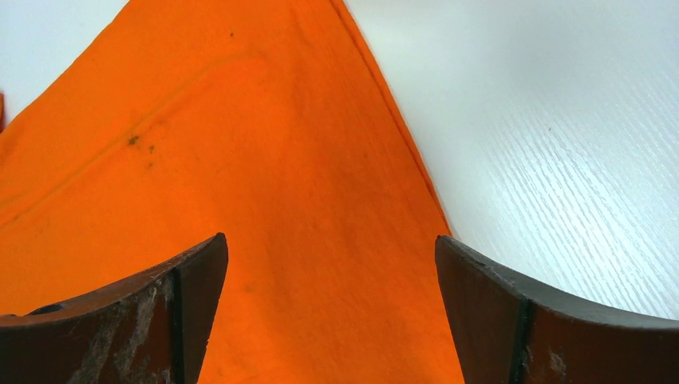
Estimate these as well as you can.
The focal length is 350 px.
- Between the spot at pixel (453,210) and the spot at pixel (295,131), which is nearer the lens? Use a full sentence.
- Comparing how far the spot at pixel (295,131) and the spot at pixel (453,210) are from the camera, the nearer is the spot at pixel (453,210).
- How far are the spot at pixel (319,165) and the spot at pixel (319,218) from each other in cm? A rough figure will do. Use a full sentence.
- As the crow flies, the spot at pixel (319,165) to the spot at pixel (319,218) is 4 cm.
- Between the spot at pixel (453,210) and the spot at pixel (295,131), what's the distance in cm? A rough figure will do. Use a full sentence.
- The real-world distance between the spot at pixel (453,210) and the spot at pixel (295,131) is approximately 12 cm.
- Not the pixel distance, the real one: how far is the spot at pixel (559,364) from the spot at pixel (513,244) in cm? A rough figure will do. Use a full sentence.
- A straight line from the spot at pixel (559,364) to the spot at pixel (513,244) would be 15 cm long.
